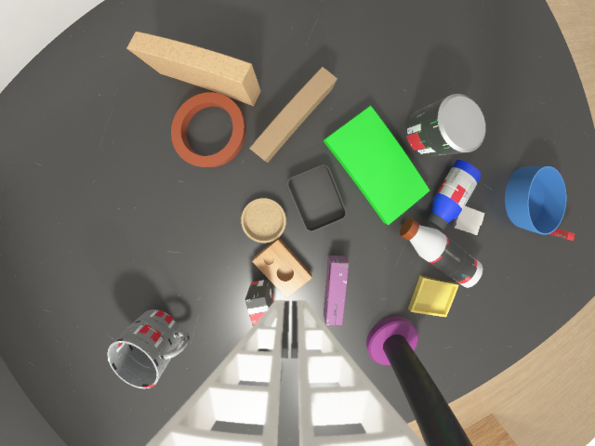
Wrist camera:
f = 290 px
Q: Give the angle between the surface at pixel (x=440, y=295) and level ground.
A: About 0 deg
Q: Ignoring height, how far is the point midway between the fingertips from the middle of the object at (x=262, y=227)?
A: About 37 mm
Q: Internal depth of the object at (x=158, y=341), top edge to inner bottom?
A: About 108 mm
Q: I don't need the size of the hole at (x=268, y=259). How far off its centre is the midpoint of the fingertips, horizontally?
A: About 64 mm
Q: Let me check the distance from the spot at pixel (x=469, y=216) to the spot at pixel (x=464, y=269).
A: About 91 mm
